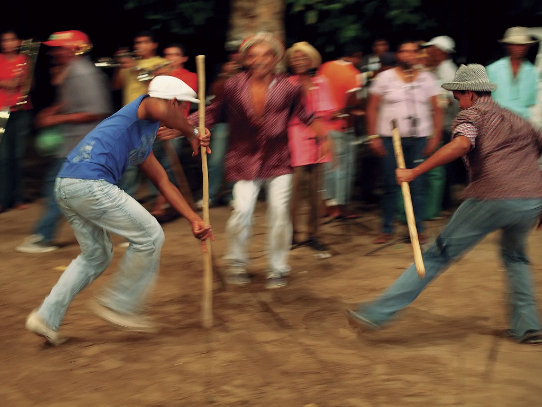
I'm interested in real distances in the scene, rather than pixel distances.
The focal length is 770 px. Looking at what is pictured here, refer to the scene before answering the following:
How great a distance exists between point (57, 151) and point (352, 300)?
10.9 feet

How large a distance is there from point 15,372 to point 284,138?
2805mm

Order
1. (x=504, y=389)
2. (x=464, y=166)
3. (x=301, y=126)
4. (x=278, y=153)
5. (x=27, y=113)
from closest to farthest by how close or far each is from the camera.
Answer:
(x=504, y=389) → (x=278, y=153) → (x=301, y=126) → (x=27, y=113) → (x=464, y=166)

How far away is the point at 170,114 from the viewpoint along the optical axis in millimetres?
5054

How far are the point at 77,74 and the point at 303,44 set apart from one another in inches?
85.3

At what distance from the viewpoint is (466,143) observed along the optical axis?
4.71m

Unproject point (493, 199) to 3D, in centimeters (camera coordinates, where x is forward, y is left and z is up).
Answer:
(484, -139, 3)

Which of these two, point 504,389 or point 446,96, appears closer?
point 504,389

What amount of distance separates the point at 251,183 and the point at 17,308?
2.10m

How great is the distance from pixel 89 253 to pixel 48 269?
217 centimetres

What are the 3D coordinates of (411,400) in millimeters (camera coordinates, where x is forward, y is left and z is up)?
(4331, -786, -1105)

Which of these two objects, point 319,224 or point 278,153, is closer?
point 278,153

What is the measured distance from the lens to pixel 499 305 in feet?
19.5

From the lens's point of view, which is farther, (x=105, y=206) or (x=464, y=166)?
(x=464, y=166)

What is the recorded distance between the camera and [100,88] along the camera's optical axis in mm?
7382

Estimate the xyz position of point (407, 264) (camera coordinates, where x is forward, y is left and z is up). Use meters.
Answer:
(7.17, -1.26, -0.56)

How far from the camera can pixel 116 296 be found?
5.26m

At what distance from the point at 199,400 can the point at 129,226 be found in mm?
1270

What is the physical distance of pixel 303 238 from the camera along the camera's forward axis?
317 inches

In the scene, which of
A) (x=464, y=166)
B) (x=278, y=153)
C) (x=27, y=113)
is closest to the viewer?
(x=278, y=153)

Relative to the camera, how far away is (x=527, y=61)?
8.11 meters

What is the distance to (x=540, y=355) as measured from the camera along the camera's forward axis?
4929mm

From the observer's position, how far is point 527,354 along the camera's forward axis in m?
4.95
